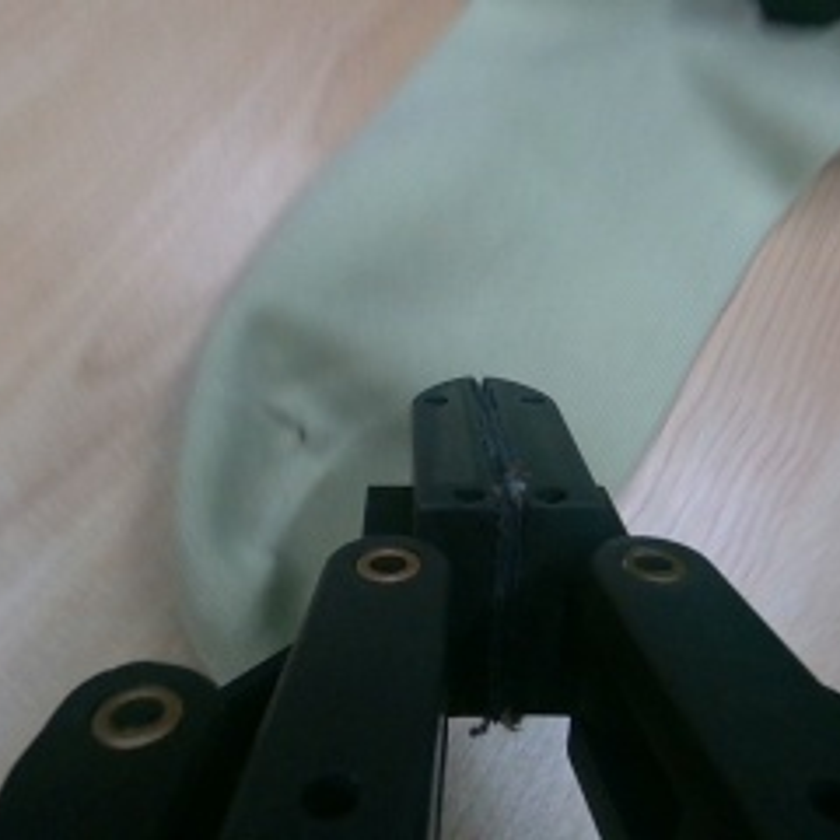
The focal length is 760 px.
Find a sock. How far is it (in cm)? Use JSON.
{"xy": [505, 246], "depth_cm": 13.3}
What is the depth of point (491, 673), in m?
0.077
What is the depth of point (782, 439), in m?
0.128
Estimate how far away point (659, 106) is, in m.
0.151
